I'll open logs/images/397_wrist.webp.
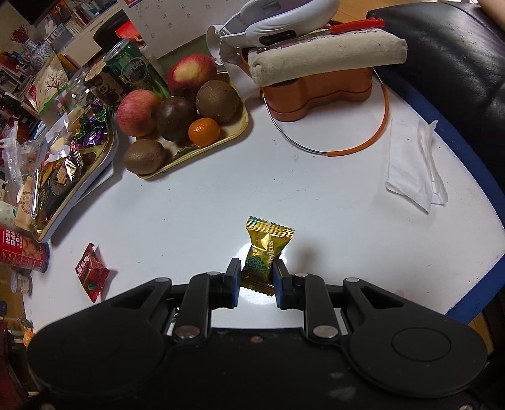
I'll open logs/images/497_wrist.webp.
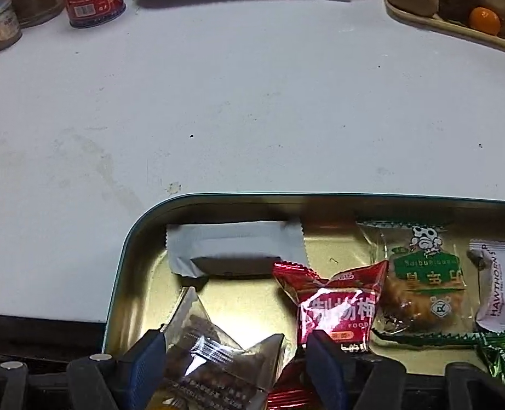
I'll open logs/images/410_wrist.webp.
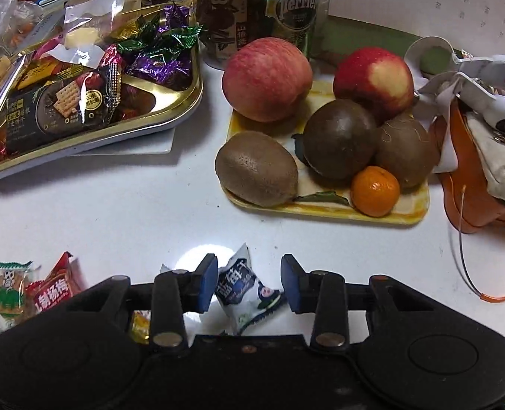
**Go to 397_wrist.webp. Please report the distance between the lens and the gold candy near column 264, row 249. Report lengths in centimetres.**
14.4

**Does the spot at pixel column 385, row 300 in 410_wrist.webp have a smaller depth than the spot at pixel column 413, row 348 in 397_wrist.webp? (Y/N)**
N

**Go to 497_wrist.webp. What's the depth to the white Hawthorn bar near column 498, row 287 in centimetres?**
20.9

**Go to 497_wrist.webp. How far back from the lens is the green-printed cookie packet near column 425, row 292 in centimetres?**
20.2

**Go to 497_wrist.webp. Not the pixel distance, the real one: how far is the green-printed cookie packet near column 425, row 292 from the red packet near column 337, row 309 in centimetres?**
5.7

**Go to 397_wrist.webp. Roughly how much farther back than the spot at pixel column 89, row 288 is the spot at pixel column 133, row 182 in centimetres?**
6.7

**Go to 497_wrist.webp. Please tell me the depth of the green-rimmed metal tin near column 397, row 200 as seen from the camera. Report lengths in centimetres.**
22.8

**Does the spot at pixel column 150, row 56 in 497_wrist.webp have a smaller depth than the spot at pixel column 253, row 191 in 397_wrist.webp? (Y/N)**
N

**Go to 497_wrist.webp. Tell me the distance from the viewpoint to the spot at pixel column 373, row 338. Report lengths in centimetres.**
20.6

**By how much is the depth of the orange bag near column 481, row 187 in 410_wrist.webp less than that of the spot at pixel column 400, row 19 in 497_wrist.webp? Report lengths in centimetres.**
26.8

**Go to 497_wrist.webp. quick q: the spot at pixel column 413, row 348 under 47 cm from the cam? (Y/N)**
Y

